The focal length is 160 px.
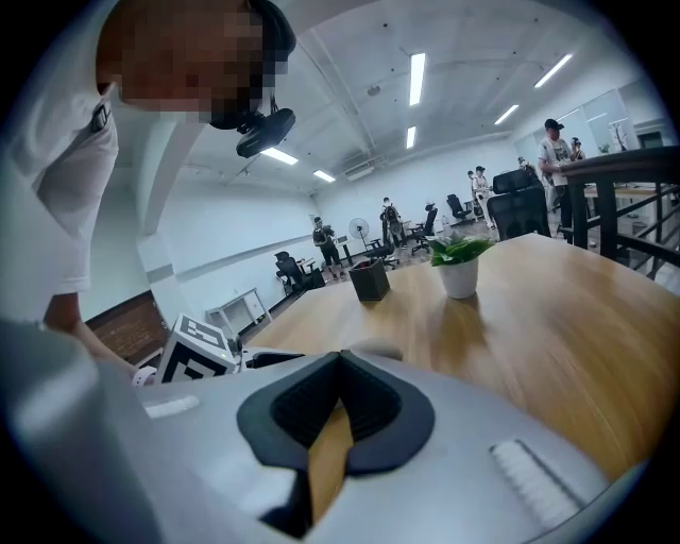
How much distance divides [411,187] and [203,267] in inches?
227.51

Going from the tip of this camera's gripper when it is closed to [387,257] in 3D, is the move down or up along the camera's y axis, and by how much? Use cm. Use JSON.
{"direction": "up", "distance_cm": 33.6}

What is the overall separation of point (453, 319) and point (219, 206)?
12.480 ft

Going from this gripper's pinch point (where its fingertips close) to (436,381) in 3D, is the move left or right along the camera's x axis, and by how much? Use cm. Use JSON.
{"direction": "right", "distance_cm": 5.4}

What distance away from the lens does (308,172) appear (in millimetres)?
4314

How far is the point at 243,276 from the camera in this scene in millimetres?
2951

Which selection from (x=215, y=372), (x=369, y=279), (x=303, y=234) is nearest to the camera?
(x=215, y=372)

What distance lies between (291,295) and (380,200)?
4031 millimetres

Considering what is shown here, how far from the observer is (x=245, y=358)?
18.5cm

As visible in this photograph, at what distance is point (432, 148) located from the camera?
3903 mm

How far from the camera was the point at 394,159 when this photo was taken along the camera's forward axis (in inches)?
173.83

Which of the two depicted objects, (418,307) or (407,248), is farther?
(407,248)

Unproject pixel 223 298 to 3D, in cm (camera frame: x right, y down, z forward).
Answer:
(-211.8, 50.7, 247.0)

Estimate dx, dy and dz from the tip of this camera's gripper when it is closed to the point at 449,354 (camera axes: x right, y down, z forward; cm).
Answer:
(18.7, 8.7, 11.0)

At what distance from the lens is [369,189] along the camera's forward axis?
492.2 cm

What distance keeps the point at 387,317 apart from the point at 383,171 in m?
5.562

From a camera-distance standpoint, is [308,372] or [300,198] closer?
[308,372]

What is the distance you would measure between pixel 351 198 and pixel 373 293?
5275mm

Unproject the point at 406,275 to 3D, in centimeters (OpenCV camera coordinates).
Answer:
(25.5, 2.3, 59.9)

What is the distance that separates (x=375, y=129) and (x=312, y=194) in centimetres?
304.1

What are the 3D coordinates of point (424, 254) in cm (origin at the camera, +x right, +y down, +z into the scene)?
(178.4, -33.2, 319.3)

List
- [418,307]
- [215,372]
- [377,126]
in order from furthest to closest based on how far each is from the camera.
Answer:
[377,126]
[418,307]
[215,372]

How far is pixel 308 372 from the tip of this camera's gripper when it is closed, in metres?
0.030

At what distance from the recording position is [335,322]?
1.555ft

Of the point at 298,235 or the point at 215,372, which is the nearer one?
the point at 215,372

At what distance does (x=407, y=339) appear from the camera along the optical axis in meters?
0.294

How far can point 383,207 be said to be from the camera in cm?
474.4
